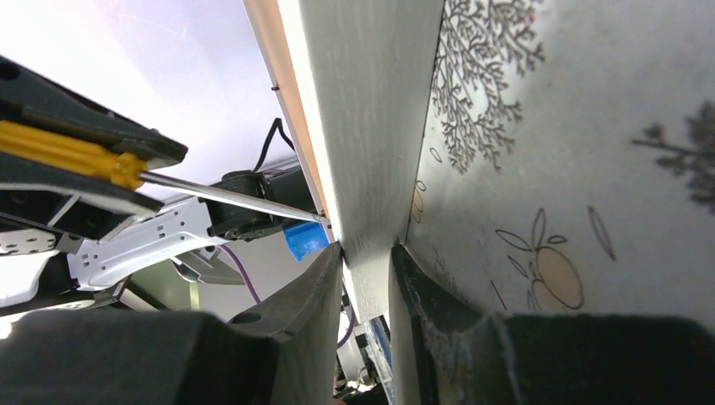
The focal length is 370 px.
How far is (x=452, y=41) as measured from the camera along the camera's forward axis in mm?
64

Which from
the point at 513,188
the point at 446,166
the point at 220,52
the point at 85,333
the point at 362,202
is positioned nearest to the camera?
the point at 85,333

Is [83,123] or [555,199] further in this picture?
[83,123]

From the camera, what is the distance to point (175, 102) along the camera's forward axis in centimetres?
68.0

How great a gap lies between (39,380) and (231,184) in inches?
18.45

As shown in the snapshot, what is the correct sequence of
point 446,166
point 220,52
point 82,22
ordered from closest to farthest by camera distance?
point 446,166, point 82,22, point 220,52

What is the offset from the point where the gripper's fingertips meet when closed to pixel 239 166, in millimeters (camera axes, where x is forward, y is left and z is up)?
(704, 283, 112)

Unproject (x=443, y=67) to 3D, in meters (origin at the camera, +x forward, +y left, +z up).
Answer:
(0.070, -0.016, 0.027)

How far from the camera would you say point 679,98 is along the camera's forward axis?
0.103 ft

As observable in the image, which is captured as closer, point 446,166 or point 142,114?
point 446,166

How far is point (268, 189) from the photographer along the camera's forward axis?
50.0 cm

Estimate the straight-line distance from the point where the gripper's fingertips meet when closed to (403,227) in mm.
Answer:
26

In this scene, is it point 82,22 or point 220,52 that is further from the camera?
point 220,52

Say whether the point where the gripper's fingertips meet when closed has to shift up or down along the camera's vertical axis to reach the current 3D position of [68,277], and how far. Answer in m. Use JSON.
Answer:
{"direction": "down", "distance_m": 0.072}

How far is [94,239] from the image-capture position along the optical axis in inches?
7.38

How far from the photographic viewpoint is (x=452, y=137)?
7.6 centimetres

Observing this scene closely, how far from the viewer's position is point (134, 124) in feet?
0.494

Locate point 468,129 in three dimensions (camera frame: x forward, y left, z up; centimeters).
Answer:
(6.9, -2.0, 1.5)

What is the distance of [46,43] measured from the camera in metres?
0.540

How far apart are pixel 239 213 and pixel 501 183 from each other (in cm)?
44.2

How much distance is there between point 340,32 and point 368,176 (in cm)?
4.4

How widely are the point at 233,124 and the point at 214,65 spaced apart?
0.136m

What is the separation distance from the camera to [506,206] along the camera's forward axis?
2.55 inches

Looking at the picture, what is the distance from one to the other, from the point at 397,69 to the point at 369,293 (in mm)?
118

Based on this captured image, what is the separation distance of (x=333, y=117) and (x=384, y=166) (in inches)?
0.99

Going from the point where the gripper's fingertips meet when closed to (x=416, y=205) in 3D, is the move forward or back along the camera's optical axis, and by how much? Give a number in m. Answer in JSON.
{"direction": "back", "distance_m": 0.032}

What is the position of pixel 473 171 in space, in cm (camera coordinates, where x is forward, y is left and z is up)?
(7.2, -2.2, 0.7)
